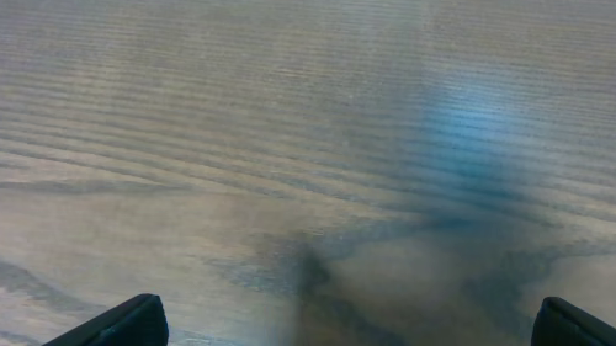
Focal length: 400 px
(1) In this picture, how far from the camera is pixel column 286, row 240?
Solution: 0.198 m.
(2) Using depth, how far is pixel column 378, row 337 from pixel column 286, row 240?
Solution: 0.062 m.
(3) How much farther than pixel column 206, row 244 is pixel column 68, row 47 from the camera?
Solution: 0.074 m.
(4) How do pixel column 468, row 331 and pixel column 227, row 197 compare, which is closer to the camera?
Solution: Pixel column 468, row 331.
